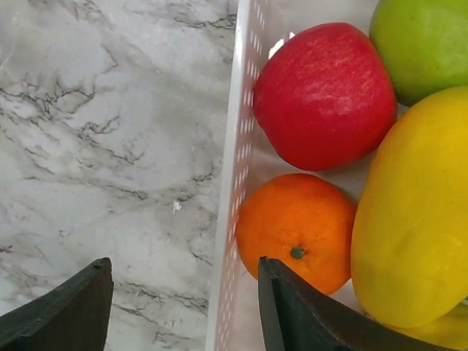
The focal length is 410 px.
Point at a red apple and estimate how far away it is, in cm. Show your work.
Pixel: (325, 92)
Edges: (289, 40), (360, 158)
Size in pixels = √((360 - 289)² + (158 - 40)²) = 138 px
Real size ≈ 7.2 cm
Depth = focal length · real size / size in pixels = 410 · 7.2 / 138 = 21.4 cm
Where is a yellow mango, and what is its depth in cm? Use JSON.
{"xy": [429, 202], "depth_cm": 17.8}
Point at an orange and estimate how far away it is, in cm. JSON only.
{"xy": [296, 230], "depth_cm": 21.9}
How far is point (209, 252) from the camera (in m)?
0.307
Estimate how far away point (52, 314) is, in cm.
9.2
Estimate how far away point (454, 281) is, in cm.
18.0
